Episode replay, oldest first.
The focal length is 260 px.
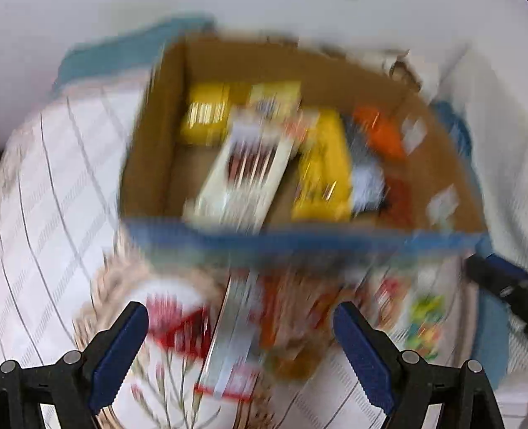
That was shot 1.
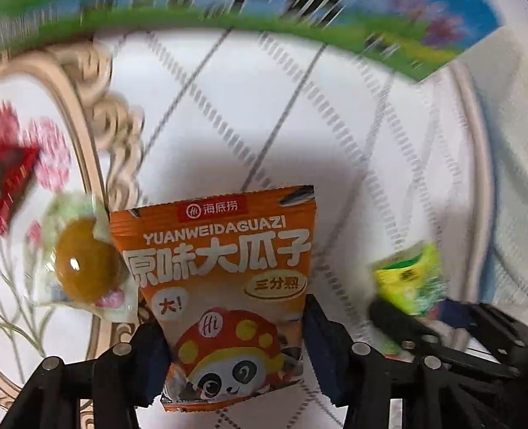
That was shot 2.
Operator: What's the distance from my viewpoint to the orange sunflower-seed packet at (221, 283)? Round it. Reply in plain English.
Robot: Depth: 8 centimetres.
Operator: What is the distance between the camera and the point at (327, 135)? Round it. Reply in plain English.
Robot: Approximately 14 centimetres.
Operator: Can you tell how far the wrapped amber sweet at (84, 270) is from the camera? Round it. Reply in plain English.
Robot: About 10 centimetres.
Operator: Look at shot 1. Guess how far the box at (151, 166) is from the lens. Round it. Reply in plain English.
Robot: Roughly 19 centimetres from the viewpoint.
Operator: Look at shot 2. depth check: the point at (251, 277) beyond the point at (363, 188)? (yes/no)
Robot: no
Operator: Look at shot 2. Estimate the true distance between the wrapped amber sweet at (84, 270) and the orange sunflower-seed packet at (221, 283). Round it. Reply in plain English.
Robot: Somewhere around 7 centimetres.
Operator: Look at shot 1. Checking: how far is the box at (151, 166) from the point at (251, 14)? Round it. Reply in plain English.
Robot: roughly 96 centimetres
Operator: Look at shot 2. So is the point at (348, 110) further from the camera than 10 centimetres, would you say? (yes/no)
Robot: yes
